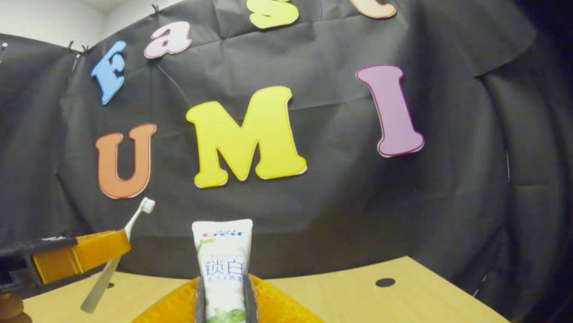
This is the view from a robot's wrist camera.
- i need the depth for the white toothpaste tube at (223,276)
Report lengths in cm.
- The depth is 11.5 cm.
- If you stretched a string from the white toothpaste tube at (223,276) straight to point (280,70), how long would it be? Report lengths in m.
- ~0.738 m
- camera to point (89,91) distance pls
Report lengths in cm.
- Roughly 85.4 cm from the viewpoint.
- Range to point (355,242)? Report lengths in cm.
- Roughly 62.1 cm from the viewpoint.
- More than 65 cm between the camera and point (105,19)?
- yes
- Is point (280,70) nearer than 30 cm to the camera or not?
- no
